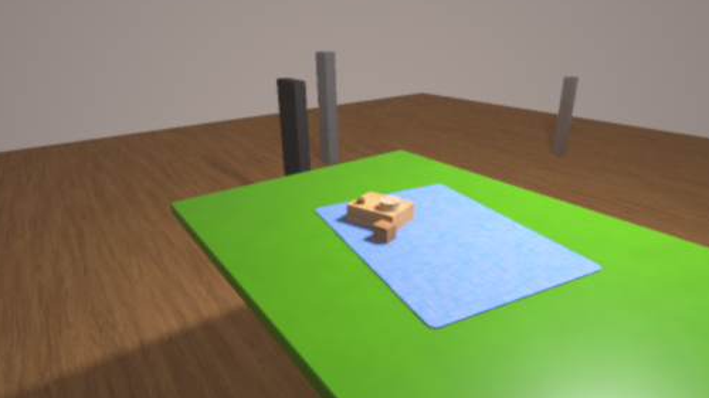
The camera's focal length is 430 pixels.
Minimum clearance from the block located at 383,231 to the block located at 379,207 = 1 cm
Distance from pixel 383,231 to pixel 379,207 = 8 cm
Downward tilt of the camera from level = 22°
